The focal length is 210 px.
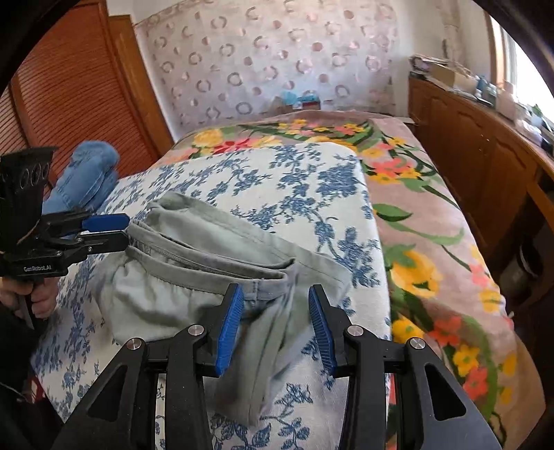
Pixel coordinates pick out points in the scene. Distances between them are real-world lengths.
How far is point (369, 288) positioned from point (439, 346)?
31.5cm

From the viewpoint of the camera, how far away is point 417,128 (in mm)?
1347

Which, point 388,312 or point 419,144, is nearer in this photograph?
point 388,312

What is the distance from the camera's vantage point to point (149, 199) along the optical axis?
0.30 m

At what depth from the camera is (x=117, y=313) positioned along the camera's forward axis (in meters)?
0.14

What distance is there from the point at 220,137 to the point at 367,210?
1131mm

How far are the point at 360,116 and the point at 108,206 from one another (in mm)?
1241

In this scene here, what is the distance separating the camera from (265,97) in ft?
5.33

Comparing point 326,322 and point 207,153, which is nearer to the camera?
point 326,322

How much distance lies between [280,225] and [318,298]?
0.12 metres

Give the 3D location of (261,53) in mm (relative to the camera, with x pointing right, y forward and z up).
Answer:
(-112, 1304, 1531)

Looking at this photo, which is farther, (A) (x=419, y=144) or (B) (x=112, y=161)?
(A) (x=419, y=144)

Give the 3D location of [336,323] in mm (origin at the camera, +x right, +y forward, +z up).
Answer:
(26, 83, -37)

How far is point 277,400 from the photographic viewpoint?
0.11m

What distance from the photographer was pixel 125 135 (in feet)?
3.01

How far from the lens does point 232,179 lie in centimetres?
28.1

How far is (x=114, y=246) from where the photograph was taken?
0.15 m
